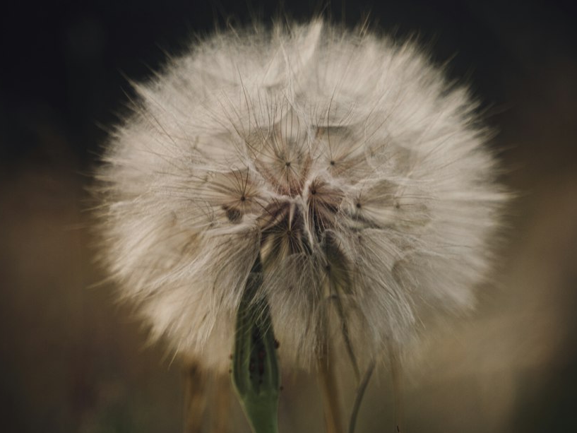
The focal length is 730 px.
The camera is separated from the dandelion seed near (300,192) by 154 millimeters.
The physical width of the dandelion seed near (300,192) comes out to 86 millimeters.
